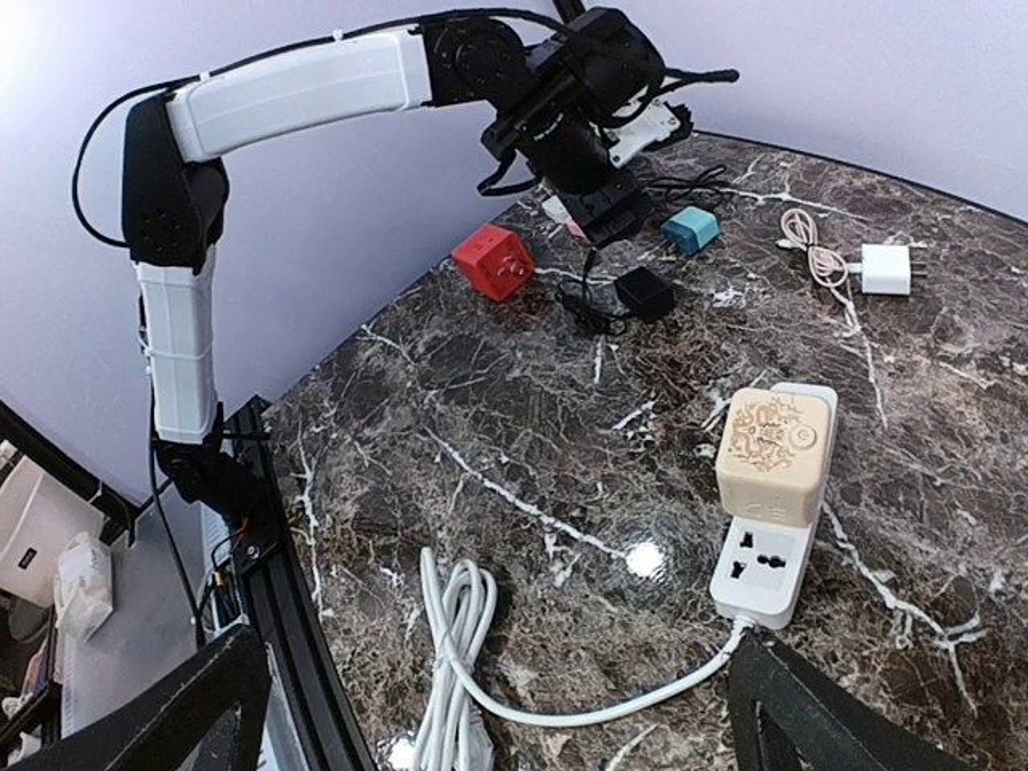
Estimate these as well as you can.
the red cube width, estimated:
71mm
lens-to-red cube distance:
587mm
